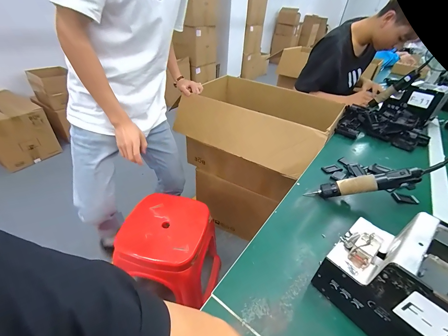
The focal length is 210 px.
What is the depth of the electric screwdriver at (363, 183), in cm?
48.5
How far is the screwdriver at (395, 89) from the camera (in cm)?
90.6
